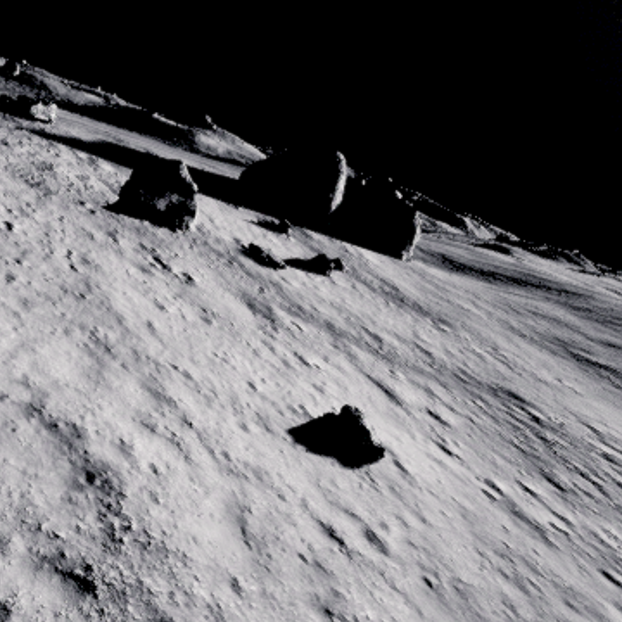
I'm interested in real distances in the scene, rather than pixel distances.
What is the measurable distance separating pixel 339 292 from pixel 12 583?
26.9 meters

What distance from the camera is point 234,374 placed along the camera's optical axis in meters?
15.7

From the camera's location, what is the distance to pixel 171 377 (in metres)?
13.9

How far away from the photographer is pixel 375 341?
26.4 m

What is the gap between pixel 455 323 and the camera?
40.6m

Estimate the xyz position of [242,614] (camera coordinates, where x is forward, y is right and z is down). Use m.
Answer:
(7.86, -0.99, 4.53)

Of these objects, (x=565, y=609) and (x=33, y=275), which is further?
(x=33, y=275)

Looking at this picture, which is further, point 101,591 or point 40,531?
point 40,531

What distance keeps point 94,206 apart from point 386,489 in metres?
18.4

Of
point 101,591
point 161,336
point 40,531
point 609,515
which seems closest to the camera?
point 101,591

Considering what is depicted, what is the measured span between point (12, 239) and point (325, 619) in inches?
579

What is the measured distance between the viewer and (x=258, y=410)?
14.3m

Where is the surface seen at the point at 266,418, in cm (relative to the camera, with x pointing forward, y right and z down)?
(1407, -107, 284)

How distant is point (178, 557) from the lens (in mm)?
8443

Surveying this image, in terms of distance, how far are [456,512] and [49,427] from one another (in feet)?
31.6

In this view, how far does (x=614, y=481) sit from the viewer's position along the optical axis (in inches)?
815

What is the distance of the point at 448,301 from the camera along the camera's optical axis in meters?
47.7

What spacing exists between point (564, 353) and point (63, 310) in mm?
40765

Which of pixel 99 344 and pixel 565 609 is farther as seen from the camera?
pixel 99 344

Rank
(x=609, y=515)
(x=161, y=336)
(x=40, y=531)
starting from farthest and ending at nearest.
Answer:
(x=609, y=515)
(x=161, y=336)
(x=40, y=531)

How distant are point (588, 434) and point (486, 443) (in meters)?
9.98

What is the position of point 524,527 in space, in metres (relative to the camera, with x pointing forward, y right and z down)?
(14.23, 5.94, 6.06)

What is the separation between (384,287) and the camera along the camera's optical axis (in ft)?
138
